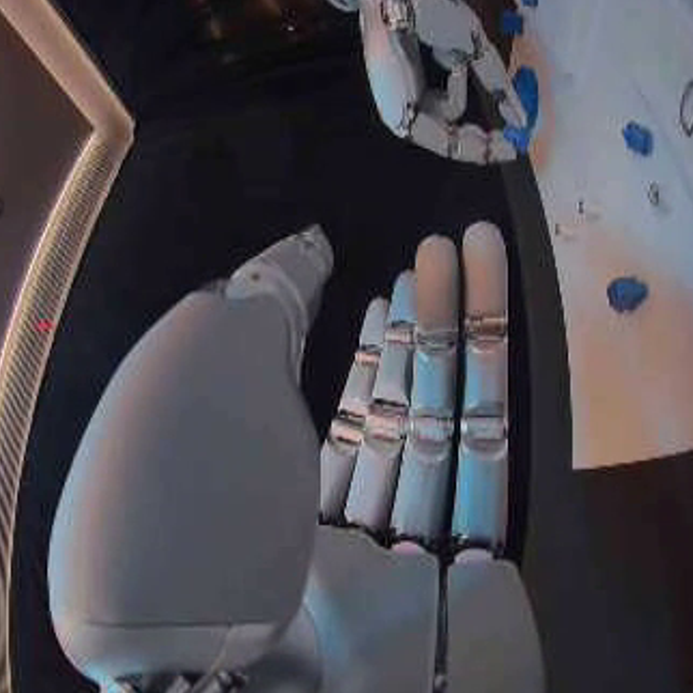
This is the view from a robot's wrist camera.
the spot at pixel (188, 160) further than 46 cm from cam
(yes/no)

yes

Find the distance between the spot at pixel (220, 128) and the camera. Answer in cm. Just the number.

95.2

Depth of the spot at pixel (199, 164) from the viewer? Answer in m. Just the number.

0.897

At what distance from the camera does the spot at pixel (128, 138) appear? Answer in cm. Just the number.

105.6

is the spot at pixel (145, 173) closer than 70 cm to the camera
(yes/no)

no

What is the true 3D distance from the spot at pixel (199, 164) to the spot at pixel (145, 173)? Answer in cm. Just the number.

32.4

